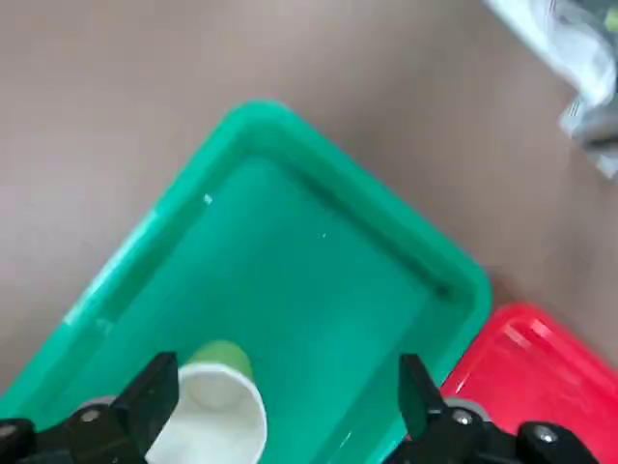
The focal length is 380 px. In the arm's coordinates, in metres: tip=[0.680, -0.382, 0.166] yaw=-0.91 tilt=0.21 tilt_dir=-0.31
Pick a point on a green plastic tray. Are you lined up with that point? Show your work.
Green plastic tray: pixel (275, 250)
Spot straight below the gripper: (270, 296)
Offset right in the image: about 0.004 m
Offset up in the image: about 0.038 m
Image right, in the arm's axes = (cos(yaw), sin(yaw)) = (cos(-0.91), sin(-0.91)) = (0.614, -0.790)
Image up, in the arm's axes = (-sin(yaw), cos(yaw)) = (0.790, 0.614)
Move = offset right * image right + offset up * image up = 0.004 * (0.614, -0.790) + 0.038 * (0.790, 0.614) = (0.032, 0.020) m
Target = tip + move = (0.680, -0.382) + (0.032, 0.020) = (0.712, -0.362) m
Distance to move = sqrt(0.032^2 + 0.020^2) = 0.038 m
Lined up (within 0.02 m)? 0.038 >= 0.02, so no
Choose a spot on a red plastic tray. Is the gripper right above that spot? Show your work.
Red plastic tray: pixel (524, 369)
Spot straight below the gripper: (270, 296)
Offset right in the image: about 0.231 m
Offset up in the image: about -0.072 m
Image right, in the arm's axes = (cos(yaw), sin(yaw)) = (cos(-0.91), sin(-0.91)) = (0.614, -0.790)
Image up, in the arm's axes = (-sin(yaw), cos(yaw)) = (0.790, 0.614)
Move = offset right * image right + offset up * image up = 0.231 * (0.614, -0.790) + (-0.072) * (0.790, 0.614) = (0.085, -0.227) m
Target = tip + move = (0.680, -0.382) + (0.085, -0.227) = (0.765, -0.609) m
Distance to move = sqrt(0.085^2 + (-0.227)^2) = 0.242 m
Lined up (within 0.02 m)? 0.242 >= 0.02, so no
